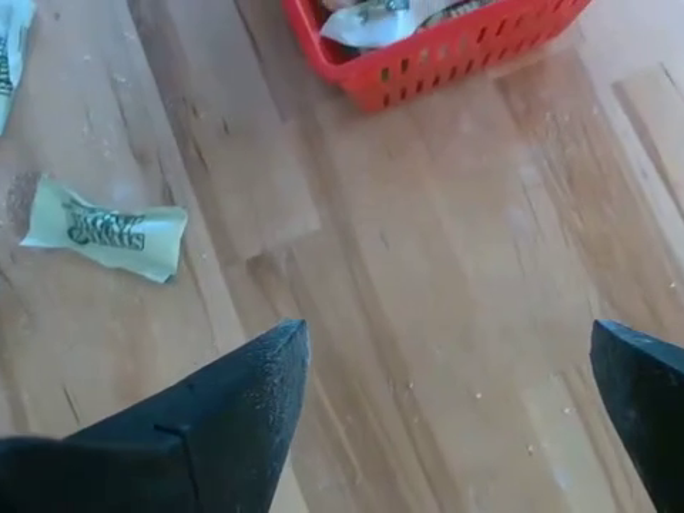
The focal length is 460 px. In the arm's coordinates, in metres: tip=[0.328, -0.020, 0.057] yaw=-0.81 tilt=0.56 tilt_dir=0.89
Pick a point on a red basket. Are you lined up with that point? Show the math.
Red basket: at (472, 42)
Where the gripper would land: (454, 342)
Error right in the picture ≈ 0.007 m
Error up in the picture ≈ 0.101 m
Picture right, in the arm's axes = (cos(yaw), sin(yaw)) = (cos(-0.81), sin(-0.81)) = (0.689, -0.724)
Picture up, in the arm's axes = (-sin(yaw), cos(yaw)) = (0.724, 0.689)
Move = error right × picture right + error up × picture up = 0.007 × (0.689, -0.724) + 0.101 × (0.724, 0.689) = (0.078, 0.065) m
Goal = tip + move = (0.328, -0.020) + (0.078, 0.065) = (0.406, 0.045) m
Length of the move = √(0.078² + 0.065²) = 0.102 m
Lined up (within 0.02 m)? 0.102 ≥ 0.02, so no
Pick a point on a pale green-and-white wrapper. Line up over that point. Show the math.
Pale green-and-white wrapper: at (127, 240)
Where the gripper would land: (454, 342)
Error right in the picture ≈ -0.126 m
Error up in the picture ≈ 0.039 m
Picture right, in the arm's axes = (cos(yaw), sin(yaw)) = (cos(-0.81), sin(-0.81)) = (0.689, -0.724)
Picture up, in the arm's axes = (-sin(yaw), cos(yaw)) = (0.724, 0.689)
Move = error right × picture right + error up × picture up = -0.126 × (0.689, -0.724) + 0.039 × (0.724, 0.689) = (-0.059, 0.118) m
Goal = tip + move = (0.328, -0.020) + (-0.059, 0.118) = (0.269, 0.098) m
Length of the move = √((-0.059)² + 0.118²) = 0.132 m
Lined up before the move (within 0.02 m)? 0.132 ≥ 0.02, so no
